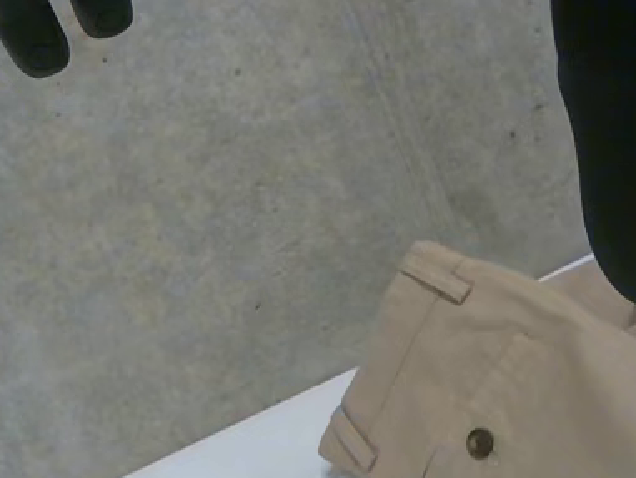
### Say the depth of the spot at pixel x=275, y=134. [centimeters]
62.7 cm.

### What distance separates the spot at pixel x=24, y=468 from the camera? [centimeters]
63.0 cm.

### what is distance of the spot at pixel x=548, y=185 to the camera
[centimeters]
69.1 cm.

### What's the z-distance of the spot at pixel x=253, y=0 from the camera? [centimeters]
60.3 cm.

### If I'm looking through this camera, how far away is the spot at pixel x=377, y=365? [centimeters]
47.0 cm.

